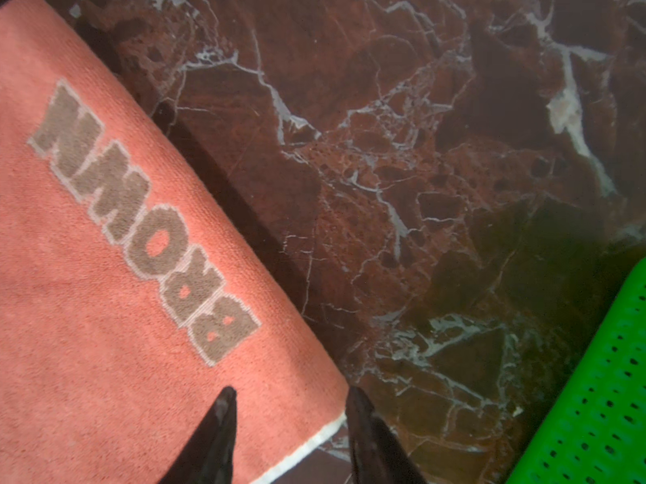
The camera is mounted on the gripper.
What's the z-distance of point (92, 416) from the camera in centimeters? Reply in plain English.
Answer: Its depth is about 12.6 cm.
What's the z-distance of point (536, 453) from the camera in centimeters? Reply in plain English.
Answer: Its depth is about 16.2 cm.
What's the z-distance of point (321, 178) from the camera in centimeters? Reply in plain English.
Answer: Its depth is about 15.4 cm.
